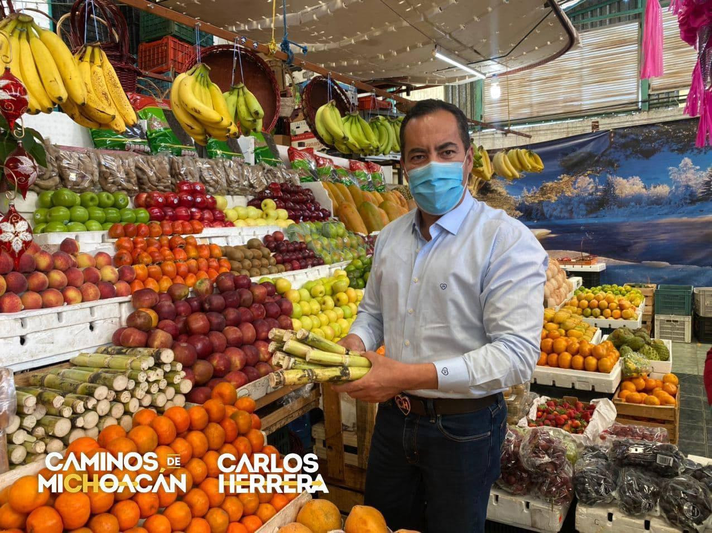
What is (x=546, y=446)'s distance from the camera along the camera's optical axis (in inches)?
107

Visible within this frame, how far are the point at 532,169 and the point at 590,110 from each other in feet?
7.86

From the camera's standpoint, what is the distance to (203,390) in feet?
7.78

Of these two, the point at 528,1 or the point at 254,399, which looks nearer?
the point at 254,399

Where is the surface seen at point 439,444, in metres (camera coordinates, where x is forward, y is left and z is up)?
(1.61, -0.27, -0.59)

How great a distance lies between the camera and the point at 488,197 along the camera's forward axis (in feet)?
34.0

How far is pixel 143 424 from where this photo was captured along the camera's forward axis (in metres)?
1.75

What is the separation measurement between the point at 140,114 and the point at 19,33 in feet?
5.77

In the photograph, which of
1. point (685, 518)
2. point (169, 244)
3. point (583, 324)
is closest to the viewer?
point (685, 518)

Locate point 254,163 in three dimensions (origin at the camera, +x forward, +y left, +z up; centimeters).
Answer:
(517, 107, 109)

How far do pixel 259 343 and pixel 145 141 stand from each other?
2.16m

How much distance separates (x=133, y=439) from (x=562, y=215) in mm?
9412

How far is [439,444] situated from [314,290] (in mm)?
2452

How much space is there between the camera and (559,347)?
13.7ft

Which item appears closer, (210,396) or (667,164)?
(210,396)

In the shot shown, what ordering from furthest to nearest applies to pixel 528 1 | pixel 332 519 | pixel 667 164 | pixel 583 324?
pixel 667 164
pixel 583 324
pixel 528 1
pixel 332 519

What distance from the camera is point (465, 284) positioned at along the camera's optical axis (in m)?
1.57

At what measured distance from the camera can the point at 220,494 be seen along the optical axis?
5.38 ft

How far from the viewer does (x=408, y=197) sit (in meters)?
7.27

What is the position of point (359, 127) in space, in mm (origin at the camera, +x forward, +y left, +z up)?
(4723, -30, 1341)

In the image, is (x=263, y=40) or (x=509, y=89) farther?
(x=509, y=89)

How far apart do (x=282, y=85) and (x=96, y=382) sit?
4.88 meters

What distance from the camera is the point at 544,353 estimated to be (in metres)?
4.28
